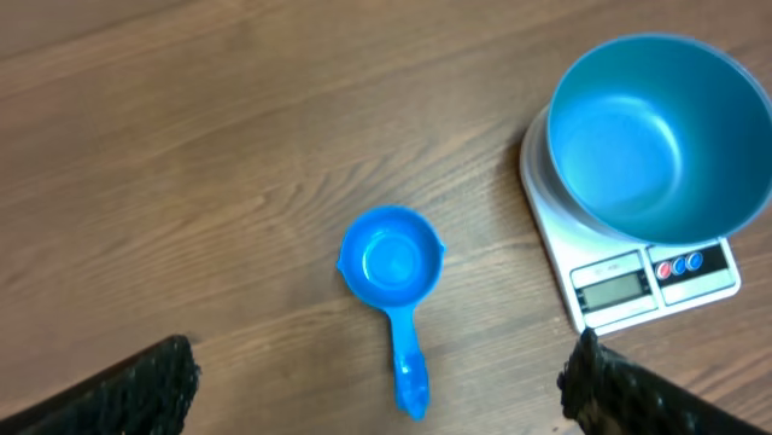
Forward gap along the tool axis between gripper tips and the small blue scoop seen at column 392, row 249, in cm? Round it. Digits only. 25
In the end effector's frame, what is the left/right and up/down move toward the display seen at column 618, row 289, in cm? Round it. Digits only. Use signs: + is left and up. (-21, -14)
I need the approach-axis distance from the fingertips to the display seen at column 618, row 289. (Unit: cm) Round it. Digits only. 22
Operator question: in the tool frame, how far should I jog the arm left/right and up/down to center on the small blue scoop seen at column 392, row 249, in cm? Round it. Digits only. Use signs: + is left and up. (-1, -12)
